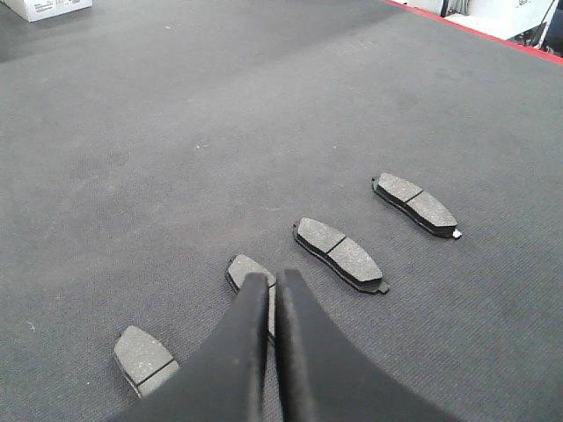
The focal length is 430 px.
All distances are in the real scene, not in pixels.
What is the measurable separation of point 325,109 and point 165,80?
26.6 cm

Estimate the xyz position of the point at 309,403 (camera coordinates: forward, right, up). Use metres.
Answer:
(0.062, 0.005, -0.030)

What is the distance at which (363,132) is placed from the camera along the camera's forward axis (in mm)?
588

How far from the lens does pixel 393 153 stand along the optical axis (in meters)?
0.552

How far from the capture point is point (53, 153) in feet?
1.831

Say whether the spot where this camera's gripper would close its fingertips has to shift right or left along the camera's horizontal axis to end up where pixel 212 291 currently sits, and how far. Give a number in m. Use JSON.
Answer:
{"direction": "left", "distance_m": 0.055}

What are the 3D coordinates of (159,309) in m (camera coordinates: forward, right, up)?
(0.386, -0.100, -0.102)

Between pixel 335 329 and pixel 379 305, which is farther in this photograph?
pixel 379 305

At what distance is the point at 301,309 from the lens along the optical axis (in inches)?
3.68

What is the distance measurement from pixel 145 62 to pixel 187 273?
0.473 metres

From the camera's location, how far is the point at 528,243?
0.440 metres

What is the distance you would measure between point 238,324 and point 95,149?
531 millimetres

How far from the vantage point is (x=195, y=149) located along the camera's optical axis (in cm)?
56.1

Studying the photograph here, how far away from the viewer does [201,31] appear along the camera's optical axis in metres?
0.851

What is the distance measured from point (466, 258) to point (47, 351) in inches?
15.28

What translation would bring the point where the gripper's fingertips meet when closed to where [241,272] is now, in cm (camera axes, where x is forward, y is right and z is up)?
(28.0, -2.9, -4.1)

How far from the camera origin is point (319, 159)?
1.786 ft

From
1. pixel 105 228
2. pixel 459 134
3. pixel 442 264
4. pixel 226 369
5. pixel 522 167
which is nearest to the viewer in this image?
pixel 226 369

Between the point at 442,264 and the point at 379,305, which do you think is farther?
the point at 442,264

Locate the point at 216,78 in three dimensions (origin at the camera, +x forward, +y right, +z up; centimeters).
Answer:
(70.6, -9.0, 19.1)

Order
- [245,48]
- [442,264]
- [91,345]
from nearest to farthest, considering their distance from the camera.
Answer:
[91,345] < [442,264] < [245,48]

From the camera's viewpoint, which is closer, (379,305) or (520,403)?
(520,403)

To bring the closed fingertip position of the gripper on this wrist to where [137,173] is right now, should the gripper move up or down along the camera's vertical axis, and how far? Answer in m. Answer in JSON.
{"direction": "up", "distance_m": 0.057}

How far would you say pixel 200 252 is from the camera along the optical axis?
0.433m

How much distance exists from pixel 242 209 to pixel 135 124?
0.234 meters

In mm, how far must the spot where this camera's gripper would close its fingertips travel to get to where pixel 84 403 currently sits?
282

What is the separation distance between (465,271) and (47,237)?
420 millimetres
